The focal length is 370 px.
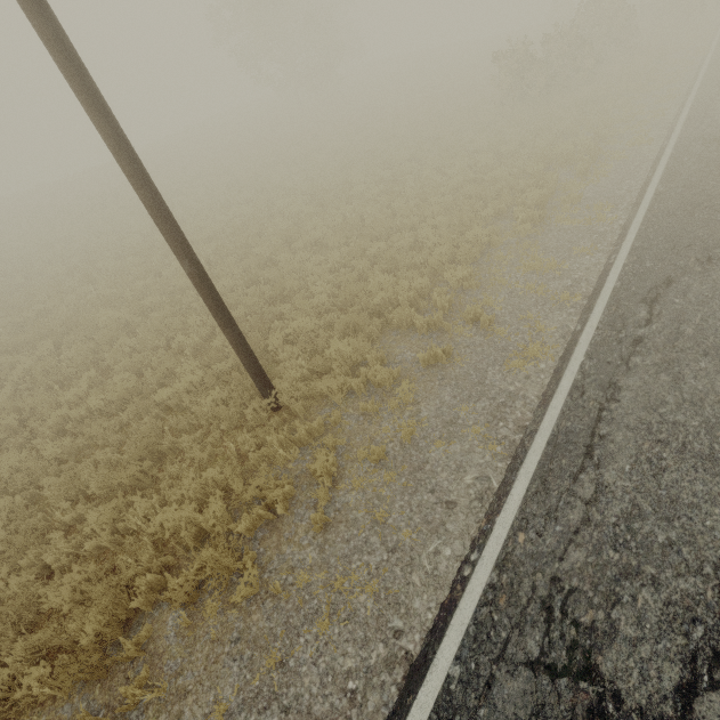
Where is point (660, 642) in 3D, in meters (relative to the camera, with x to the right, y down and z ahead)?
(2.92, 2.75, 3.57)

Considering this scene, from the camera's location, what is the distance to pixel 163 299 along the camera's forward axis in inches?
459

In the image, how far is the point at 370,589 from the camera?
4.60m

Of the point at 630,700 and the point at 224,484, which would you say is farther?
the point at 224,484

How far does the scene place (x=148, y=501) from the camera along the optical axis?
20.2 ft

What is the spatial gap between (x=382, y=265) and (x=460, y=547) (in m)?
7.45

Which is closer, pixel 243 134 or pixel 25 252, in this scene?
pixel 25 252

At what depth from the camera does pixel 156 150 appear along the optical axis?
3493cm

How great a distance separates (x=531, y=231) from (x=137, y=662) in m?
11.8

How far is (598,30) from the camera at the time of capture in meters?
19.7

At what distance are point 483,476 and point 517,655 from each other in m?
2.08

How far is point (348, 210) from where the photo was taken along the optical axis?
13517 mm

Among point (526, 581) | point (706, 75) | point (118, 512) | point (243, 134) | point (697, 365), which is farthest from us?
point (243, 134)

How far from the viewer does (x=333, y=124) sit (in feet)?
86.3

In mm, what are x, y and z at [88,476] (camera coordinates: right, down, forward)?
(-5200, 2224, 6997)

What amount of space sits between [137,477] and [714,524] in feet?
27.4

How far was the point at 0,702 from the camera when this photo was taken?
15.5ft

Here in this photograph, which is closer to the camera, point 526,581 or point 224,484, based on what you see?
point 526,581

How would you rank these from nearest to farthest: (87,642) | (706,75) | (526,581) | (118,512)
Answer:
1. (526,581)
2. (87,642)
3. (118,512)
4. (706,75)

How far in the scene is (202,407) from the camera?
7426 mm
